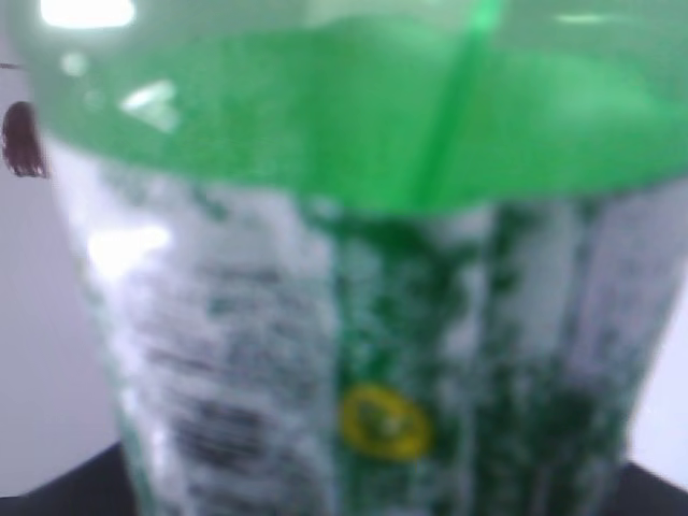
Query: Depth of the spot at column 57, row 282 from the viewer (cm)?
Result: The spot at column 57, row 282 sits about 41.9 cm away.
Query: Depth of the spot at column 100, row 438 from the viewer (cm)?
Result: The spot at column 100, row 438 sits about 47.3 cm away.
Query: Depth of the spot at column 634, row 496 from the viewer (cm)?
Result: The spot at column 634, row 496 sits about 6.5 cm away.
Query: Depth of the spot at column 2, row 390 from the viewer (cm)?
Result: The spot at column 2, row 390 sits about 44.3 cm away.
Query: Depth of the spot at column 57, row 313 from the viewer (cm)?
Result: The spot at column 57, row 313 sits about 42.8 cm away.
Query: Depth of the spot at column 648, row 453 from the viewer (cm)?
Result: The spot at column 648, row 453 sits about 18.5 cm away.
